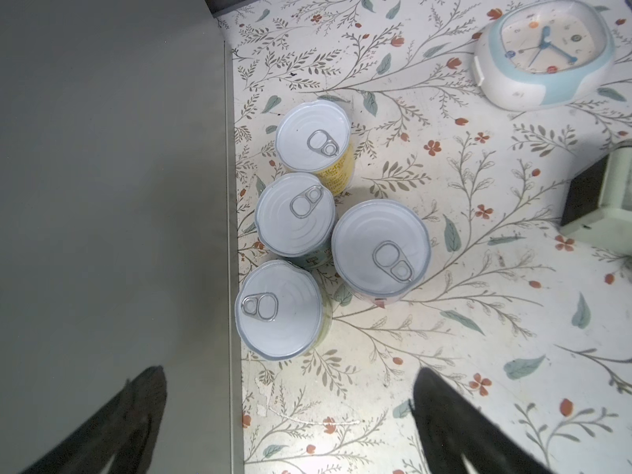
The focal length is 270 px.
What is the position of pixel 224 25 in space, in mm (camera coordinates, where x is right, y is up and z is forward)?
(-152, 328, 419)

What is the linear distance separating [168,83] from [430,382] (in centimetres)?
27.6

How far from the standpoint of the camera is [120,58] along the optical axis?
16.9 centimetres

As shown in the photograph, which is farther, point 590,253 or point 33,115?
point 590,253

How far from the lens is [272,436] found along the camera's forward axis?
246mm

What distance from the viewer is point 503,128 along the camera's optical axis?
11.33 inches

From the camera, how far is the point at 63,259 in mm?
116

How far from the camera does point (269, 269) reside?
0.743 ft

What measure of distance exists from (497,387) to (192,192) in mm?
299

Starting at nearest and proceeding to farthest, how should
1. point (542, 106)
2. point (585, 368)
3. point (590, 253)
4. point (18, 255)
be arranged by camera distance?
point (18, 255) → point (585, 368) → point (590, 253) → point (542, 106)

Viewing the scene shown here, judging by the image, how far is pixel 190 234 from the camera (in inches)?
8.86

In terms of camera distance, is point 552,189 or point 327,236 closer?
point 327,236

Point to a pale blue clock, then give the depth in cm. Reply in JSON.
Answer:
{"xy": [543, 53], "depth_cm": 27.0}

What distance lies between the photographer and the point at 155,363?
0.166 m

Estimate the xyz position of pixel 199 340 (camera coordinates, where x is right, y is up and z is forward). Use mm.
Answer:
(-99, -81, 215)

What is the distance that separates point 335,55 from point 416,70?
0.108 metres

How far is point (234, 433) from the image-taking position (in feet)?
0.793

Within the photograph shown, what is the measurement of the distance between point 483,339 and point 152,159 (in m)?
0.301
